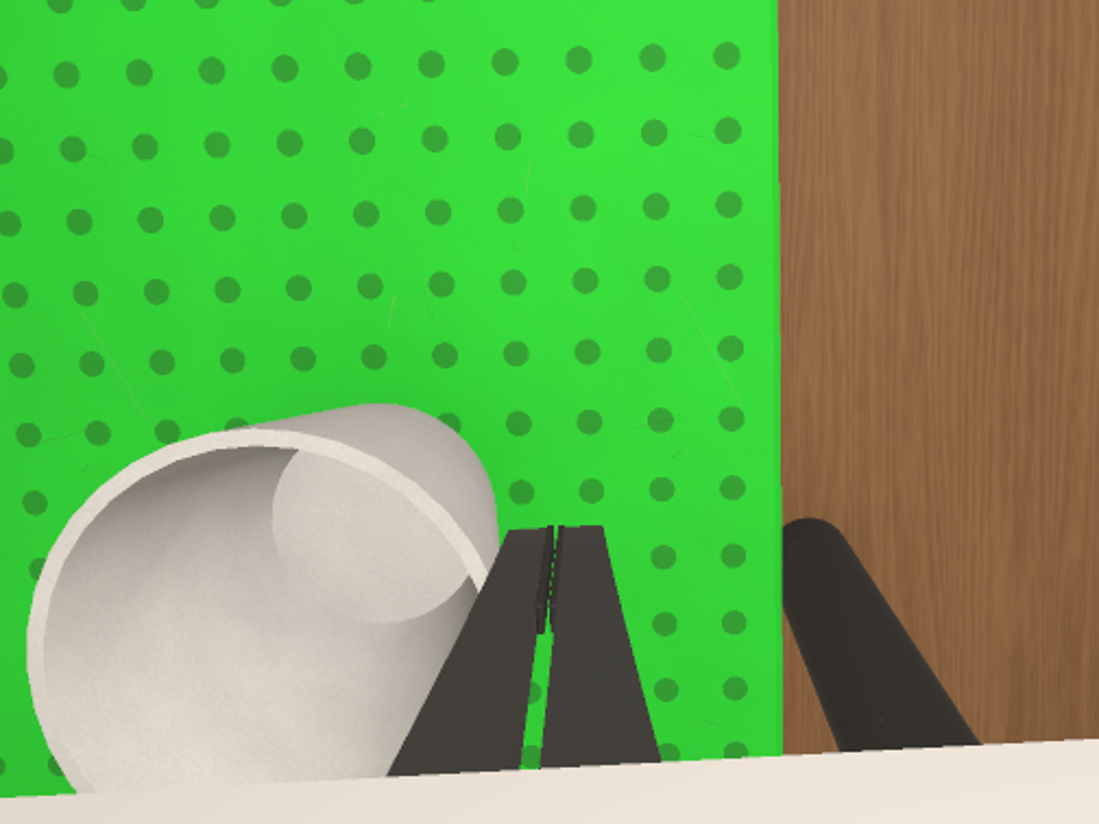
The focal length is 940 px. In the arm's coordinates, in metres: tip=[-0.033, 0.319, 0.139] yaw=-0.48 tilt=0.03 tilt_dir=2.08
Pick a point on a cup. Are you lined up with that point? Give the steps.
Cup: pixel (260, 602)
Where the gripper would land: (579, 419)
Error right in the picture: about -0.079 m
Error up in the picture: about -0.038 m
Picture right, in the arm's axes = (cos(yaw), sin(yaw)) = (cos(-0.48), sin(-0.48)) = (0.887, -0.462)
Picture up, in the arm's axes = (-sin(yaw), cos(yaw)) = (0.462, 0.887)
Move = error right * picture right + error up * picture up = -0.079 * (0.887, -0.462) + (-0.038) * (0.462, 0.887) = (-0.088, 0.003) m
New position = tip + move = (-0.033, 0.319) + (-0.088, 0.003) = (-0.121, 0.322) m
Length of the move = sqrt((-0.088)^2 + 0.003^2) = 0.088 m
Lined up (within 0.02 m)? 0.088 >= 0.02, so no
